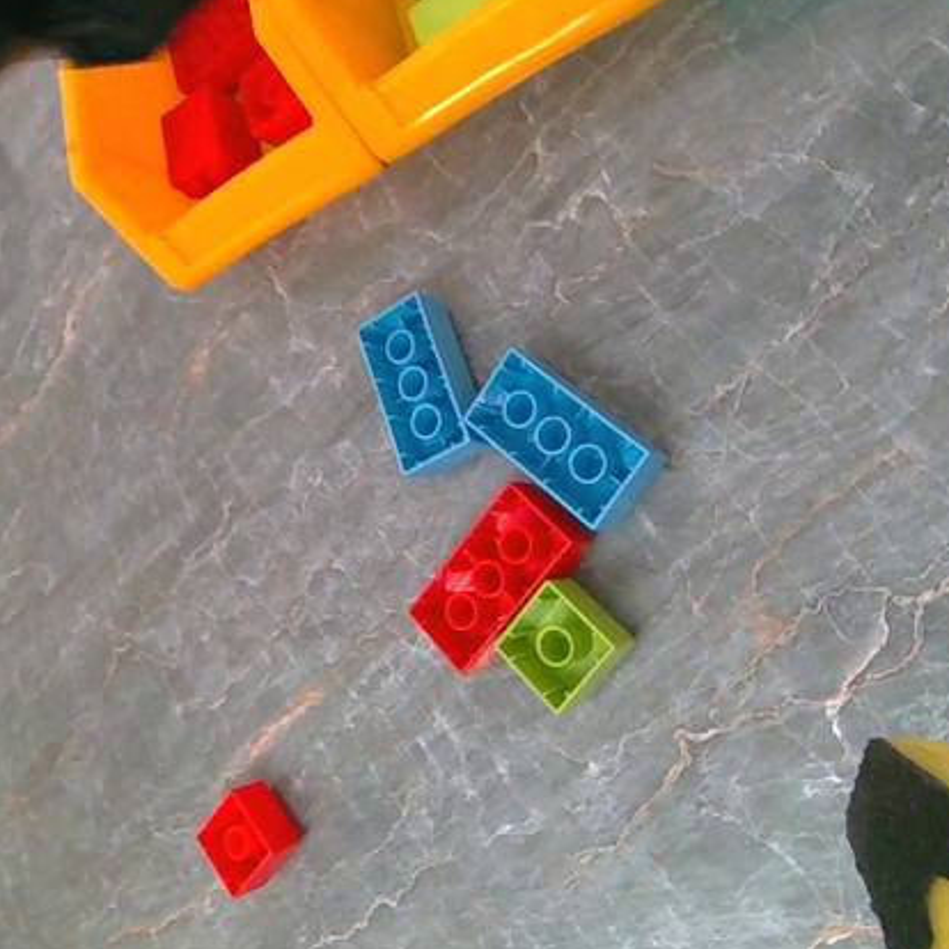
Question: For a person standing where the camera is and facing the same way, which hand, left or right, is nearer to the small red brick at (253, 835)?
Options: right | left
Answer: left

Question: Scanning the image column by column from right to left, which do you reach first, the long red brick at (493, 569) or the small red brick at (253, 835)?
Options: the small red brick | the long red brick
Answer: the long red brick

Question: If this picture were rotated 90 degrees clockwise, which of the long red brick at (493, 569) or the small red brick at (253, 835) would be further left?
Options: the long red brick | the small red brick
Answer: the small red brick

